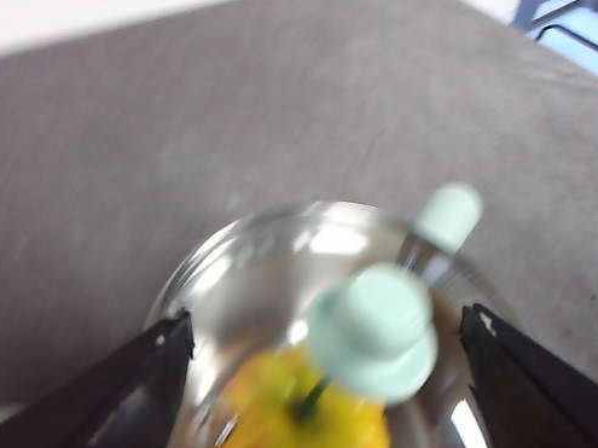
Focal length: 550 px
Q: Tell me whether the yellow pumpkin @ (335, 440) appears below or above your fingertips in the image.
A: below
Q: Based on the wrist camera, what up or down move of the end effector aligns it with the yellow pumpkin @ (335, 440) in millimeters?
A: 103 down
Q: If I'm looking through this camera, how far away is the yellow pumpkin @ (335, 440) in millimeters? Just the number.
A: 225
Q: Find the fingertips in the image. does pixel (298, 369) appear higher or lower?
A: lower
